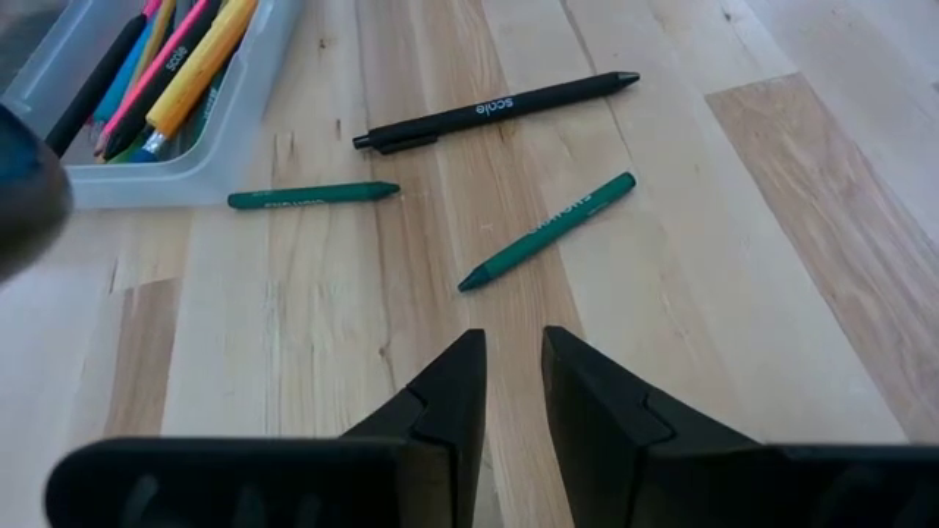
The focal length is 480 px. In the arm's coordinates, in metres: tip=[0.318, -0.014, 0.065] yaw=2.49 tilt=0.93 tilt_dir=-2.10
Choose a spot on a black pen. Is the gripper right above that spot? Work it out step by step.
Black pen: pixel (499, 107)
Where the gripper would land: (536, 429)
Gap right in the image: about -0.005 m
Gap up in the image: about 0.152 m
Image right, in the arm's axes = (cos(yaw), sin(yaw)) = (cos(2.49), sin(2.49)) = (-0.795, 0.606)
Image up, in the arm's axes = (-sin(yaw), cos(yaw)) = (-0.606, -0.795)
Move = gap right * image right + gap up * image up = -0.005 * (-0.795, 0.606) + 0.152 * (-0.606, -0.795) = (-0.088, -0.124) m
Target = tip + move = (0.318, -0.014) + (-0.088, -0.124) = (0.230, -0.138) m
Length of the move = sqrt((-0.088)^2 + (-0.124)^2) = 0.152 m
Lined up (within 0.02 m)? 0.152 >= 0.02, so no
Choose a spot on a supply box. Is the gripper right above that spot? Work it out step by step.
Supply box: pixel (162, 179)
Where the gripper would land: (536, 429)
Gap right in the image: about -0.157 m
Gap up in the image: about 0.108 m
Image right, in the arm's axes = (cos(yaw), sin(yaw)) = (cos(2.49), sin(2.49)) = (-0.795, 0.606)
Image up, in the arm's axes = (-sin(yaw), cos(yaw)) = (-0.606, -0.795)
Move = gap right * image right + gap up * image up = -0.157 * (-0.795, 0.606) + 0.108 * (-0.606, -0.795) = (0.059, -0.181) m
Target = tip + move = (0.318, -0.014) + (0.059, -0.181) = (0.377, -0.195) m
Length of the move = sqrt(0.059^2 + (-0.181)^2) = 0.190 m
Lined up (within 0.02 m)? 0.190 >= 0.02, so no
